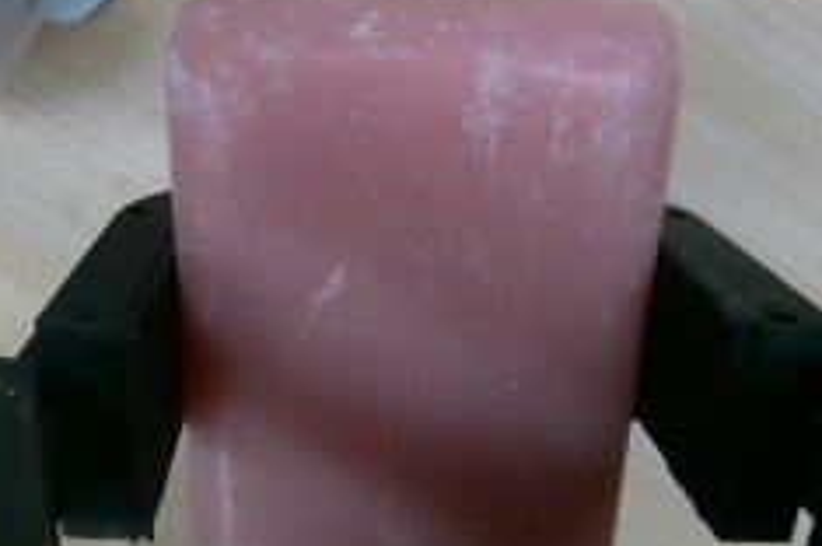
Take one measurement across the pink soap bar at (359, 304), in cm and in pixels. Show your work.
True span ≈ 4.8 cm
Endpoints: (183, 304), (645, 304)
Span in the image = 645 - 183 = 462 px
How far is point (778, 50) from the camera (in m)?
0.143
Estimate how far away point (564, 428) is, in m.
0.079
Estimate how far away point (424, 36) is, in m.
0.070
